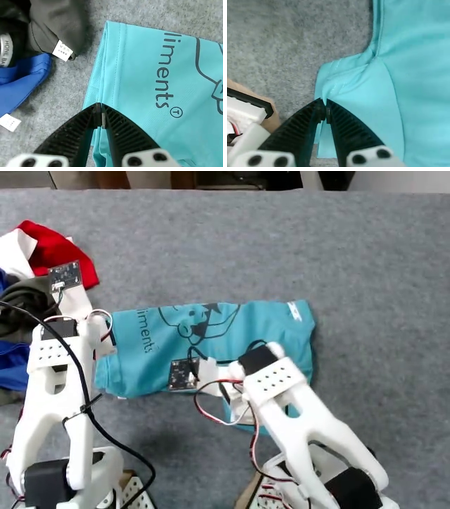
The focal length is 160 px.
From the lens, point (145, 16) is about 17 cm away.
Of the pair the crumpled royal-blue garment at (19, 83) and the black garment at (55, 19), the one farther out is the crumpled royal-blue garment.
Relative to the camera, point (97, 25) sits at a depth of 17 cm.
